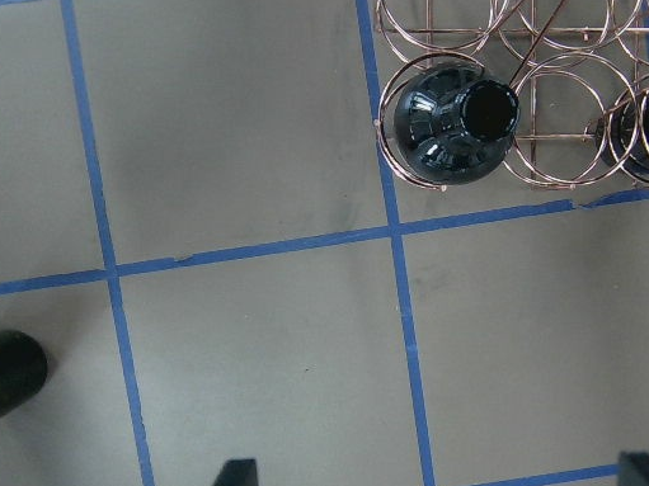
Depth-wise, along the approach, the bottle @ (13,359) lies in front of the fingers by 30.8 cm.
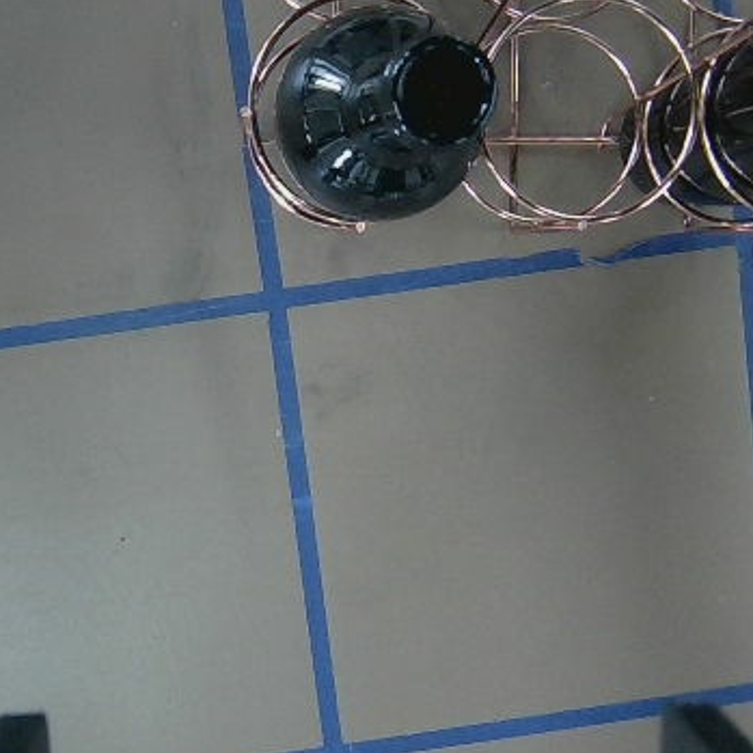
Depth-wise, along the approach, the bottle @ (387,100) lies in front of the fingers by 12.4 cm.
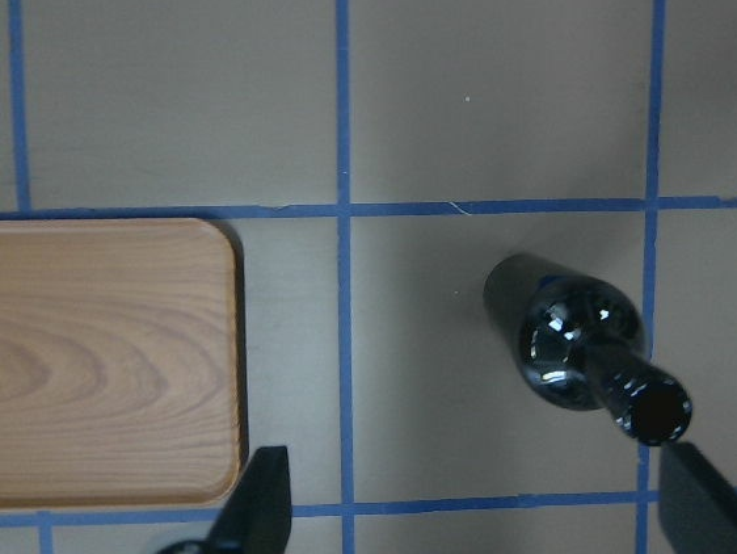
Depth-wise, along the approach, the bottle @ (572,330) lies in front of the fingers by 15.9 cm.
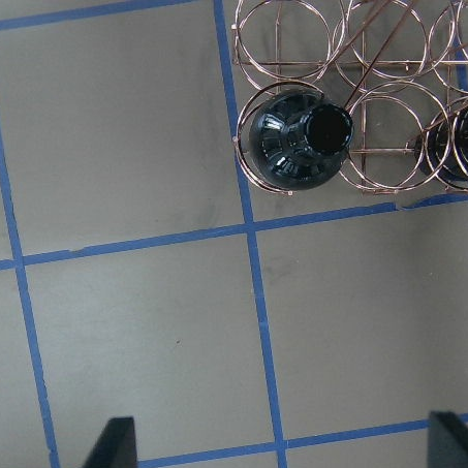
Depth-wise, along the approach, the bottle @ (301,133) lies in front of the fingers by 13.0 cm.
